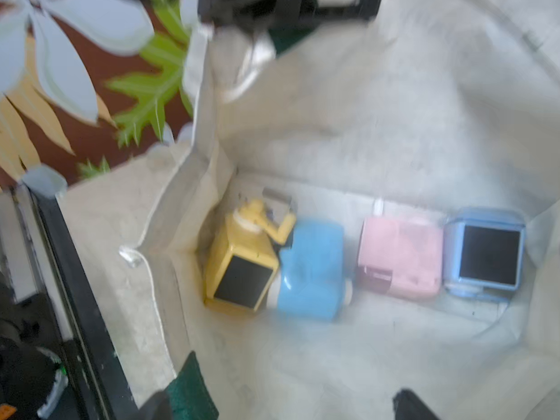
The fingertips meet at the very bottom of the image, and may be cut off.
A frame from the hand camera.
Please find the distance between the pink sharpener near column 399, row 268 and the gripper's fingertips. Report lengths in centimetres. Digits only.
22
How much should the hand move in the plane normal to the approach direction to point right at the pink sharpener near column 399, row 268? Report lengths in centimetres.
11 right, 7 down
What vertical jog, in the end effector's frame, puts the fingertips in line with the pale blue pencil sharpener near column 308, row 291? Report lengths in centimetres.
7 down
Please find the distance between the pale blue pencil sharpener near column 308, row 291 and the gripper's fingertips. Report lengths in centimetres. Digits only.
17
